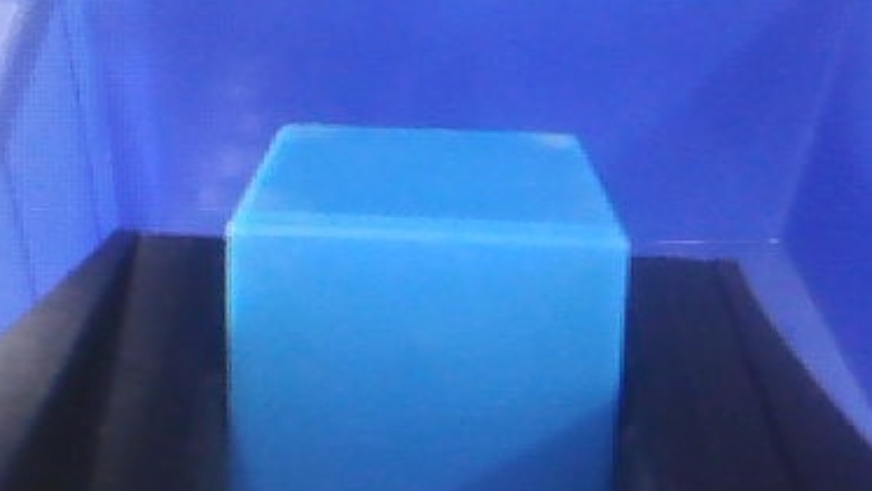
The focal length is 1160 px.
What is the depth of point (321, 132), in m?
0.129
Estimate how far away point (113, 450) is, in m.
0.087
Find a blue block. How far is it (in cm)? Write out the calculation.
Location: (431, 277)
Endpoints: (230, 356), (620, 363)
Size in pixels = sqrt((620 - 230)^2 + (363 - 356)^2) = 390 px
Actual size ≈ 3.4 cm
Depth = focal length * actual size / size in pixels = 1160 * 3.4 / 390 = 10.1 cm
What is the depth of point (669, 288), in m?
0.105
